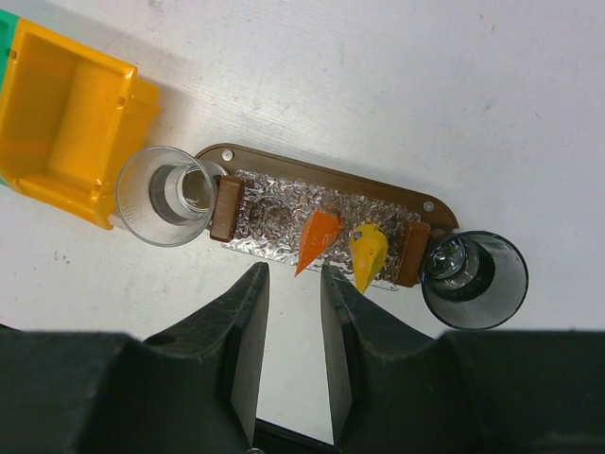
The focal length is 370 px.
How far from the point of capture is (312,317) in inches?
17.79

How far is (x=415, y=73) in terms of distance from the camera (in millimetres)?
399

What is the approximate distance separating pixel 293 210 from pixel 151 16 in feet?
0.922

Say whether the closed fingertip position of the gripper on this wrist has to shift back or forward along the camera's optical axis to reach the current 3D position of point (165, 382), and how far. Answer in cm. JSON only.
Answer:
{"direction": "back", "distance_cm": 10.6}

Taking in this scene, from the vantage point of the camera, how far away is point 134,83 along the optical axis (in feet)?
1.160

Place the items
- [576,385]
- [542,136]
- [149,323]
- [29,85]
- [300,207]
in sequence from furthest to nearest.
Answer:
[149,323], [542,136], [29,85], [300,207], [576,385]

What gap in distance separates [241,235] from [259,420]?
11.01 inches

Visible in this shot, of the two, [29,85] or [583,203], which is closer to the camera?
[29,85]

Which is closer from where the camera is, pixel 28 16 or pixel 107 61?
pixel 107 61

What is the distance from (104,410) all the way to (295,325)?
0.438m

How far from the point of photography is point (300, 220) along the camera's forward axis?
34.0 centimetres

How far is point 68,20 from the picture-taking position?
0.419 m

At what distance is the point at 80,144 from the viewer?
0.436 meters

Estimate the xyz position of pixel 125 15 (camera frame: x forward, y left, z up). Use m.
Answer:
(0.413, 0.197, 0.236)

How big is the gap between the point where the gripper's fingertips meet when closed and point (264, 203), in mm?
197

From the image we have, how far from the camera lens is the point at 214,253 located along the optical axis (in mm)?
449

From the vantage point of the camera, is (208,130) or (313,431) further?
(313,431)

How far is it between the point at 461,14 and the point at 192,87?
0.301 m

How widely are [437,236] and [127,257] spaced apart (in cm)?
36.1

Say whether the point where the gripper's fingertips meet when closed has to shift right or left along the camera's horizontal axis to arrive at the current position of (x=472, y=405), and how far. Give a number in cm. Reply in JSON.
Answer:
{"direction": "right", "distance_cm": 1.7}

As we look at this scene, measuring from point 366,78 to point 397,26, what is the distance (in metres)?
0.062

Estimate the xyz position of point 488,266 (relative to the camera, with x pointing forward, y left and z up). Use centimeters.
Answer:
(34.0, -17.3, -3.7)

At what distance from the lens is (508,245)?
0.940 feet

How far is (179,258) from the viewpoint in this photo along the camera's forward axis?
1.489 ft

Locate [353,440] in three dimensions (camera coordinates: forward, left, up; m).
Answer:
(0.077, -0.011, -0.045)

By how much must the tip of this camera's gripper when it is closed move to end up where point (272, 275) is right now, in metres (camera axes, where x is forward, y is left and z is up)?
(0.298, 0.030, -0.041)

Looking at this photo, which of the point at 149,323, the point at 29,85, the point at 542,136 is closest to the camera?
the point at 29,85
